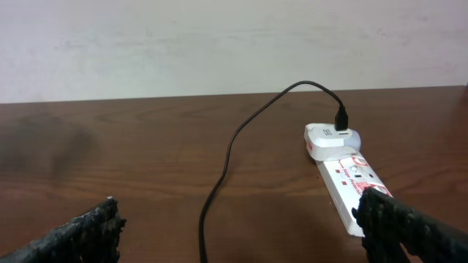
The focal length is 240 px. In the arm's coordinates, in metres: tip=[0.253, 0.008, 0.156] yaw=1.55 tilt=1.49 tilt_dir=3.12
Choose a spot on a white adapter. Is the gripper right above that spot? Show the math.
White adapter: pixel (333, 146)
Going straight down, the gripper lands: below the picture
Error right in the picture ≈ 0.134 m
Error up in the picture ≈ 0.207 m
Picture right, in the arm's axes = (cos(yaw), sin(yaw)) = (cos(1.55), sin(1.55)) = (0.021, 1.000)
Picture up, in the arm's axes = (-sin(yaw), cos(yaw)) = (-1.000, 0.021)
Move = error right · picture right + error up · picture up = 0.134 · (0.021, 1.000) + 0.207 · (-1.000, 0.021) = (-0.204, 0.138) m
Target = tip + move = (0.253, 0.008) + (-0.204, 0.138) = (0.049, 0.146) m
Distance to move = √((-0.204)² + 0.138²) = 0.246 m
Lined up (within 0.02 m)? 0.246 ≥ 0.02, so no
